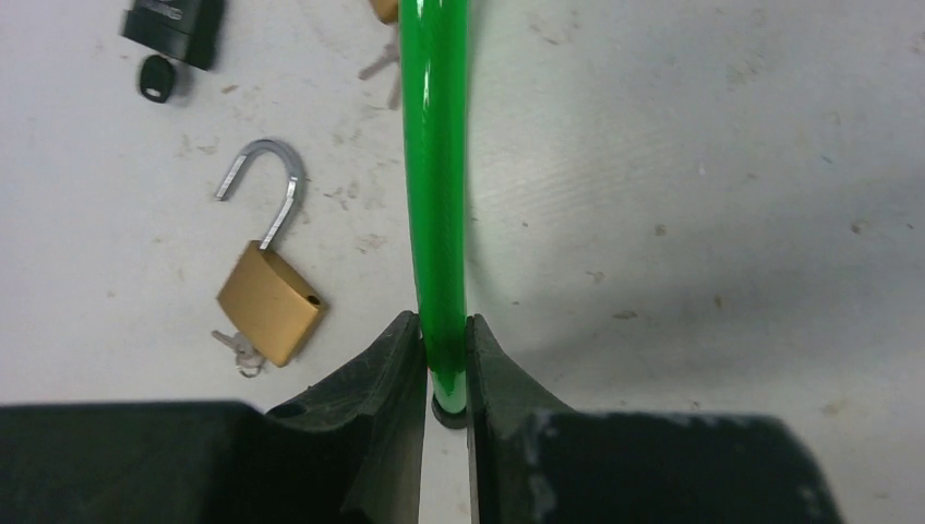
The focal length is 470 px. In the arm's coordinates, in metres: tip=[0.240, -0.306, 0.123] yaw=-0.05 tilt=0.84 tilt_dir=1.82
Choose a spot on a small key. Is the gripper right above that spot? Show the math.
Small key: at (249, 359)
Going straight down, the gripper lands at: (517, 282)
Error right in the picture ≈ -0.183 m
Error up in the picture ≈ -0.060 m
Picture right, in the arm's axes = (cos(yaw), sin(yaw)) = (cos(-0.05), sin(-0.05)) = (0.999, -0.050)
Picture up, in the arm's axes = (-sin(yaw), cos(yaw)) = (0.050, 0.999)
Move = error right · picture right + error up · picture up = -0.183 · (0.999, -0.050) + (-0.060) · (0.050, 0.999) = (-0.186, -0.051) m
Goal = tip + move = (0.240, -0.306) + (-0.186, -0.051) = (0.054, -0.357) m
Distance to move = √((-0.186)² + (-0.051)²) = 0.193 m
Lined up (within 0.02 m)? 0.193 ≥ 0.02, so no
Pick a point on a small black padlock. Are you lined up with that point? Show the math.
Small black padlock: at (171, 26)
Going straight down, the gripper lands at: (517, 282)
Error right in the picture ≈ -0.207 m
Error up in the picture ≈ 0.149 m
Picture right, in the arm's axes = (cos(yaw), sin(yaw)) = (cos(-0.05), sin(-0.05)) = (0.999, -0.050)
Picture up, in the arm's axes = (-sin(yaw), cos(yaw)) = (0.050, 0.999)
Move = error right · picture right + error up · picture up = -0.207 · (0.999, -0.050) + 0.149 · (0.050, 0.999) = (-0.199, 0.159) m
Goal = tip + move = (0.240, -0.306) + (-0.199, 0.159) = (0.041, -0.147) m
Distance to move = √((-0.199)² + 0.159²) = 0.255 m
Lined up (within 0.02 m)? 0.255 ≥ 0.02, so no
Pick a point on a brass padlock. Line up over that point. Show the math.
Brass padlock: at (274, 308)
Going straight down, the gripper lands at: (517, 282)
Error right in the picture ≈ -0.149 m
Error up in the picture ≈ -0.020 m
Picture right, in the arm's axes = (cos(yaw), sin(yaw)) = (cos(-0.05), sin(-0.05)) = (0.999, -0.050)
Picture up, in the arm's axes = (-sin(yaw), cos(yaw)) = (0.050, 0.999)
Move = error right · picture right + error up · picture up = -0.149 · (0.999, -0.050) + (-0.020) · (0.050, 0.999) = (-0.150, -0.013) m
Goal = tip + move = (0.240, -0.306) + (-0.150, -0.013) = (0.090, -0.319) m
Distance to move = √((-0.150)² + (-0.013)²) = 0.151 m
Already lined up (within 0.02 m)? 0.151 ≥ 0.02, so no
